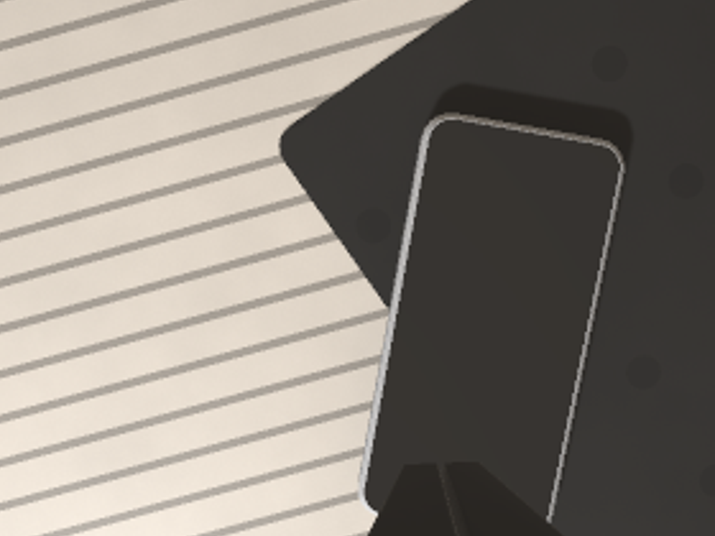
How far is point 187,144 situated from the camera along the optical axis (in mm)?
249

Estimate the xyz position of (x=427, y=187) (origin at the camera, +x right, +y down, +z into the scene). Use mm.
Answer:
(24, -27, 244)

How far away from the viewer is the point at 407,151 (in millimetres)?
250

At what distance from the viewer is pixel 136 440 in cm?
27.1

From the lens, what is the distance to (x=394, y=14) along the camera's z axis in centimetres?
24.1

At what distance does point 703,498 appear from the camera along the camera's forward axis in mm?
277

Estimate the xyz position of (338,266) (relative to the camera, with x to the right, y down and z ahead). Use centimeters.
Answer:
(-0.7, -0.1, 25.9)

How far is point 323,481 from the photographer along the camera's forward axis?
27.5 cm

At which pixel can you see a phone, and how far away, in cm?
(491, 305), 25.3 cm

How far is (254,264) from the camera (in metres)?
0.258

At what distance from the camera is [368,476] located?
0.265 m
